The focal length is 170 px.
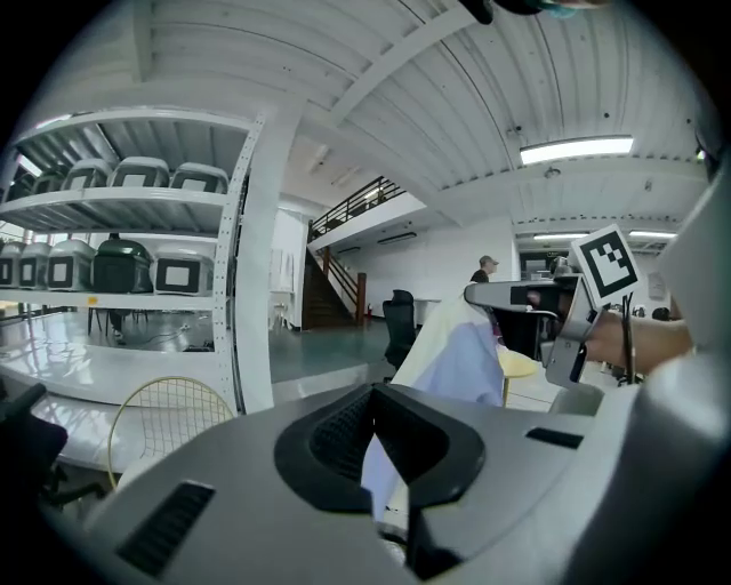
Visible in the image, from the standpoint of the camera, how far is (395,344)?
173.1cm

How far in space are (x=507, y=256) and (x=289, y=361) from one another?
402.5 cm

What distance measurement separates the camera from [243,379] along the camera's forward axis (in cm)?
97.6

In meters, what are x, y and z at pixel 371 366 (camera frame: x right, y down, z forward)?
(0.028, 0.801, 1.948)

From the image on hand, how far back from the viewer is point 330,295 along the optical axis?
4.83 m

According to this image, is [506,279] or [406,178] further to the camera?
[506,279]

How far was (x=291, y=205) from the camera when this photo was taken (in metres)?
6.38

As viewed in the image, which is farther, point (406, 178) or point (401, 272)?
point (401, 272)

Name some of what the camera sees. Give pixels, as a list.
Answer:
- hanging clothes [463, 355]

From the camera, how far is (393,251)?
499.9cm

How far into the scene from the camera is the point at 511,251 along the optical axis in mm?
2753

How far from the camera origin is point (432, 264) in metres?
4.05

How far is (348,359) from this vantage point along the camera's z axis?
2013 mm

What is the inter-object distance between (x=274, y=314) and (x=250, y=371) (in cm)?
279.4

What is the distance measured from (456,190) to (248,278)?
119.65 inches

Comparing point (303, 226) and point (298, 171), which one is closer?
point (303, 226)

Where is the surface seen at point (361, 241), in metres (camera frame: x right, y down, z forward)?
(-0.260, -1.877, 5.577)

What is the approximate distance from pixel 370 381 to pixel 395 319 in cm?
81.1
